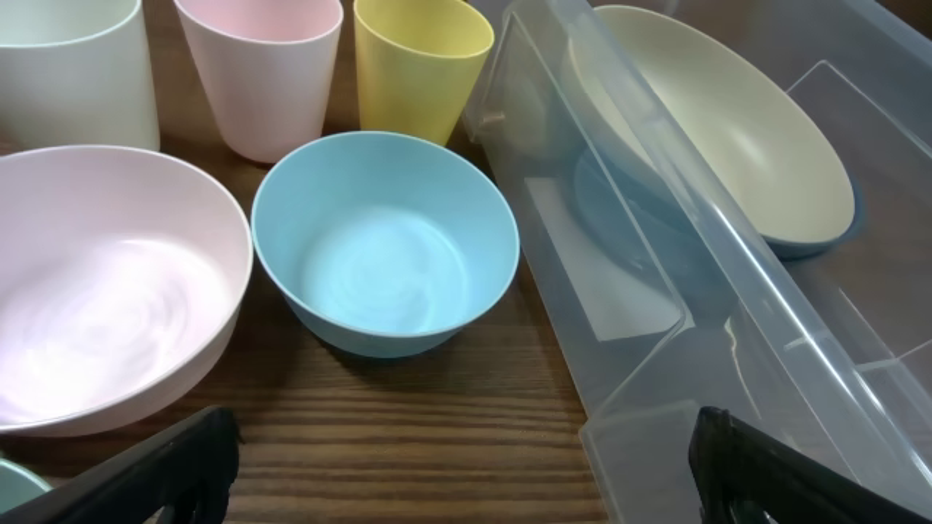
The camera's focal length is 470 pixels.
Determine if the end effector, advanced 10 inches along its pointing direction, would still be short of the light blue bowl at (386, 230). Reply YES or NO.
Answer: NO
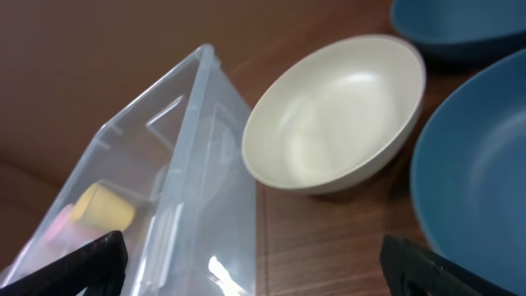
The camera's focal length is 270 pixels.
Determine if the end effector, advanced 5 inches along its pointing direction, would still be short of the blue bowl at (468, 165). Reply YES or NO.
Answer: NO
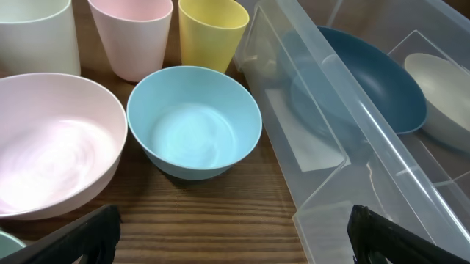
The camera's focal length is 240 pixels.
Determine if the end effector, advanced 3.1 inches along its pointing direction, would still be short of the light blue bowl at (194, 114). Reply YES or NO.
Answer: YES
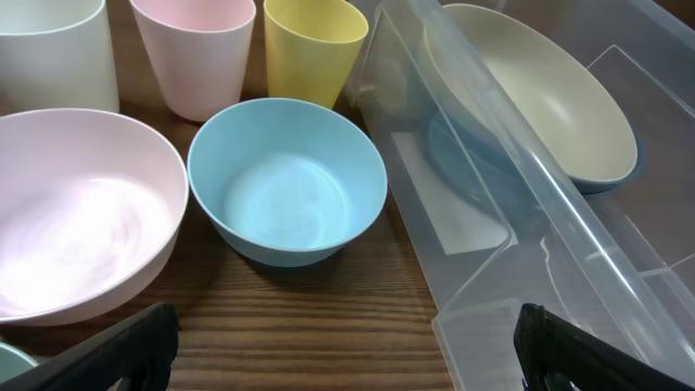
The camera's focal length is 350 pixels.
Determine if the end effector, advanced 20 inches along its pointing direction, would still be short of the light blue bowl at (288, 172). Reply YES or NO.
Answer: NO
